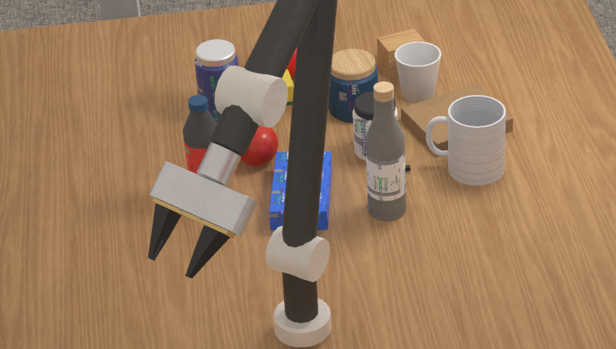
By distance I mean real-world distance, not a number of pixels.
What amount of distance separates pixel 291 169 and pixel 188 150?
1.301 ft

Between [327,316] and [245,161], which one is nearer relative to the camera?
[327,316]

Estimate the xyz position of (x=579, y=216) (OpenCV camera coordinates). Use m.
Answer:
(0.421, 0.065, 2.733)

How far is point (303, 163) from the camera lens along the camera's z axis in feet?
7.826

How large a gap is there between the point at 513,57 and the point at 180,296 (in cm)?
82.9

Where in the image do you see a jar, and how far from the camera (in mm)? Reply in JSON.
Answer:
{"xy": [350, 81], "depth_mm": 2919}

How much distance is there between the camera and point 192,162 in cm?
276.7

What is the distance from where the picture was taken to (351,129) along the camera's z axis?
2.953 meters

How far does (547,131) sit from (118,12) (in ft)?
5.059

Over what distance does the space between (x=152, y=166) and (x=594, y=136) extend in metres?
0.730

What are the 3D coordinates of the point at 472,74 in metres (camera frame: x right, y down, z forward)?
(0.287, -0.174, 3.070)

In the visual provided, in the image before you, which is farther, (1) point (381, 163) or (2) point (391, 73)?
(2) point (391, 73)

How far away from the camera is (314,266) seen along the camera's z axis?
2.443 m

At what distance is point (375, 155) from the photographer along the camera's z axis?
267.8 cm

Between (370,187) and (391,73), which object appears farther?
(391,73)

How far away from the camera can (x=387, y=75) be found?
3.073 m

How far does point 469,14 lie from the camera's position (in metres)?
3.233

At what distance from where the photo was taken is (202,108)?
2.719 m

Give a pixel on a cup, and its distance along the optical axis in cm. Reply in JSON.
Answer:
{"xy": [418, 70], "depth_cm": 295.6}
